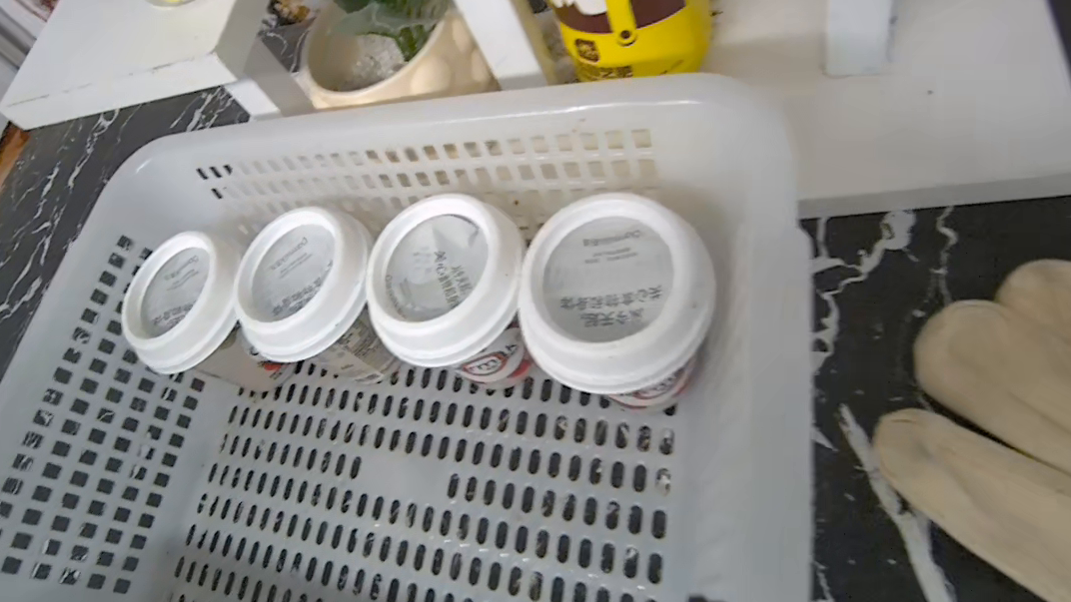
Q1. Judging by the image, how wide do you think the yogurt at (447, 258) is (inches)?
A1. 2.6

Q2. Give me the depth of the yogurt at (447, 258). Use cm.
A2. 28.7

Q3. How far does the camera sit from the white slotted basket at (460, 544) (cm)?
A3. 30.4

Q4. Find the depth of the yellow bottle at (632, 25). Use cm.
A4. 31.2

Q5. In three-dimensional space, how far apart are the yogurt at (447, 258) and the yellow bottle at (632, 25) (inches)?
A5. 5.3

